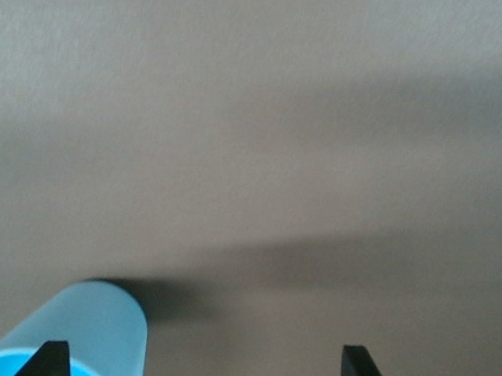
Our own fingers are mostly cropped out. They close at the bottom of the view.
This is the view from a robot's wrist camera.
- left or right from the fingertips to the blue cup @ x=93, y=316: left
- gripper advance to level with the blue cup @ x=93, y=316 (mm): 50
